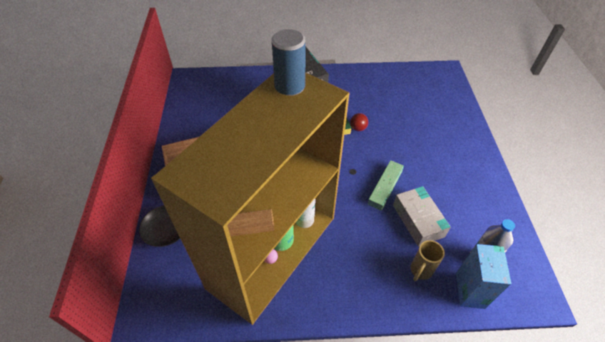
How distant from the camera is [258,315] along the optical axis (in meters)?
1.10

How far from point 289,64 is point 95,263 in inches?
26.61

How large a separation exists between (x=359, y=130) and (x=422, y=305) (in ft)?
2.12

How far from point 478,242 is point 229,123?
30.33 inches

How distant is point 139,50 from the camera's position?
4.500 feet

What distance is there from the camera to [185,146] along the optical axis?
4.664 ft

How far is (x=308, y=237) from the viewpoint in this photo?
1240 millimetres

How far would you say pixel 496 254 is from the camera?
3.365 ft

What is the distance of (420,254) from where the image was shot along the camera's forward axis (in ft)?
3.59

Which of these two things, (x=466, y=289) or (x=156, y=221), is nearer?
(x=466, y=289)

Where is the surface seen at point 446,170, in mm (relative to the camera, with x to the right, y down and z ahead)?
(494, -1, 1410)

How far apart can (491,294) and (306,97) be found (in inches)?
26.98

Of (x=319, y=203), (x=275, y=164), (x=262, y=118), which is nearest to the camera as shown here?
(x=275, y=164)

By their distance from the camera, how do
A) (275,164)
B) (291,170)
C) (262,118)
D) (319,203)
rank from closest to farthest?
(275,164) < (262,118) < (291,170) < (319,203)

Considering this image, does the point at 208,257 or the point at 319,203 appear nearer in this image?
the point at 208,257

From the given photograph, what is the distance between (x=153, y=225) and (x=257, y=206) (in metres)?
0.45

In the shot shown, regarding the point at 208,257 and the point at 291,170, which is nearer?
the point at 208,257

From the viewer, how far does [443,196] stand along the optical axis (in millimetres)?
1345

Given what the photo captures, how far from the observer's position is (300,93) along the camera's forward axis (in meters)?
0.88

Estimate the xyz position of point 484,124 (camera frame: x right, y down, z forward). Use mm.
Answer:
(687, -176, 1545)

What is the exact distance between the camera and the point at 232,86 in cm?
167.0

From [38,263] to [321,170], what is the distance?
1.81 metres

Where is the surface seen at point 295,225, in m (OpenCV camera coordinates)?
(-0.021, 0.168, 1.266)
